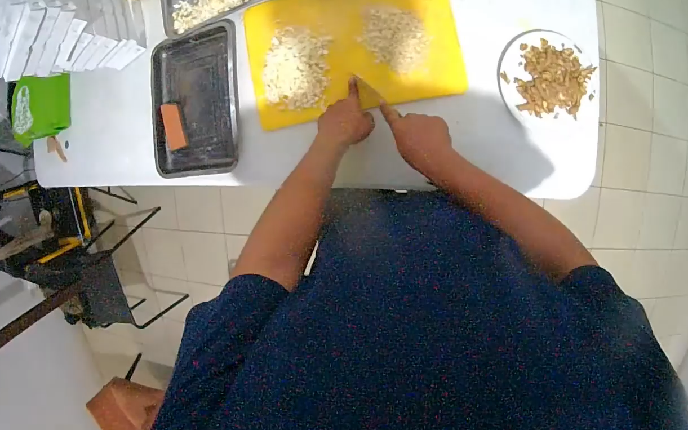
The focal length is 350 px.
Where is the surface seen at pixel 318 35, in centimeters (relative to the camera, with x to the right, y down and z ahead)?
(-5.8, -37.3, 65.2)

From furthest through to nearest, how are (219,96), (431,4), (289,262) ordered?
1. (219,96)
2. (431,4)
3. (289,262)

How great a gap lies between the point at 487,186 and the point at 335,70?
40.7 centimetres

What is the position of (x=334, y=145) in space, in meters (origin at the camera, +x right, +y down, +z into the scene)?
(-0.016, -0.106, 0.519)

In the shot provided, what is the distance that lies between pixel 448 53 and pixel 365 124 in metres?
0.25

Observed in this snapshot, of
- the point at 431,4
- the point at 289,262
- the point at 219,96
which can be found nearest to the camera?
the point at 289,262

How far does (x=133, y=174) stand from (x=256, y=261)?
2.094 feet

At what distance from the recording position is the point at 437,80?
0.65 meters

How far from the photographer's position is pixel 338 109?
22.85 inches

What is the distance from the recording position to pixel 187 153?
78.2cm

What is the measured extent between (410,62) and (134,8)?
2.456 feet

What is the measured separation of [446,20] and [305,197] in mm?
487

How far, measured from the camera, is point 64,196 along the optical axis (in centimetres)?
156.3

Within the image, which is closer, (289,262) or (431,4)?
(289,262)

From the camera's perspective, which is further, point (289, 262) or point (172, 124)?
point (172, 124)

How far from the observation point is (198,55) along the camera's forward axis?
702 millimetres

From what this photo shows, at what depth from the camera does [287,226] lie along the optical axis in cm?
42.0

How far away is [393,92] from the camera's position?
663mm

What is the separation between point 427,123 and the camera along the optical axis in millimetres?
532

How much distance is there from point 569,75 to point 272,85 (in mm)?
627

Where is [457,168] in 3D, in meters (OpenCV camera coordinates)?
(0.162, -0.067, 0.478)

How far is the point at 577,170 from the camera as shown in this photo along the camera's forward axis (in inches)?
24.54

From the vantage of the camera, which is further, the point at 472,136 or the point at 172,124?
the point at 172,124
